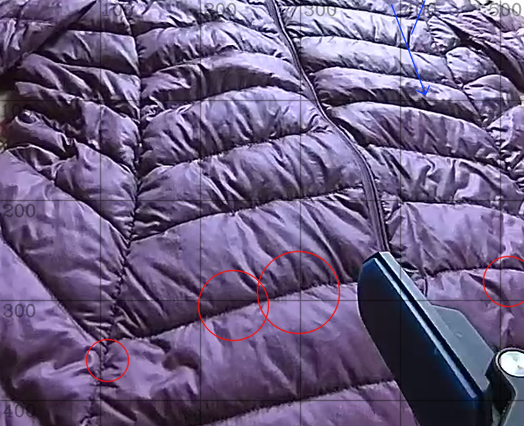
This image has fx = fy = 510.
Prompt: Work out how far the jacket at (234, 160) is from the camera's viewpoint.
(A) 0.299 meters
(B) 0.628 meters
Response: (A)

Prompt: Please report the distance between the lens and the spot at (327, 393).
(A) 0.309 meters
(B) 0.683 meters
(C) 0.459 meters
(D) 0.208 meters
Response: (D)

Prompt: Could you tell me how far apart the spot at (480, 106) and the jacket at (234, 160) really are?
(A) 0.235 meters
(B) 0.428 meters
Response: (A)

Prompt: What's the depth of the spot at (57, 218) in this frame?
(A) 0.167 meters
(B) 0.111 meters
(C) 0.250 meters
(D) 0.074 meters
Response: (C)

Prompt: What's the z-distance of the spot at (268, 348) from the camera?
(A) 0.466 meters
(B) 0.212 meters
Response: (B)

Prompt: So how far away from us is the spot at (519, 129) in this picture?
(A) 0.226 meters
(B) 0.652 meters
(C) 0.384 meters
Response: (C)

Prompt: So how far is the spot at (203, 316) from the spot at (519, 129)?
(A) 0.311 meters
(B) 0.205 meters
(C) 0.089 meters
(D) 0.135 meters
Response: (A)

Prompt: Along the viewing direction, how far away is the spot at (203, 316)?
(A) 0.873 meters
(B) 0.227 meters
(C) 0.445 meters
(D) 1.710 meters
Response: (B)

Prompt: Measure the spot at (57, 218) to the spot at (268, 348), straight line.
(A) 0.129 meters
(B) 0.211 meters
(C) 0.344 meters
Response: (A)

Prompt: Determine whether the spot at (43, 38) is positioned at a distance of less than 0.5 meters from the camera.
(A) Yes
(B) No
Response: (A)

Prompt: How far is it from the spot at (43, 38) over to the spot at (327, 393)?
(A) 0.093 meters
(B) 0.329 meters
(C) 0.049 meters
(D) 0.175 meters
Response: (B)

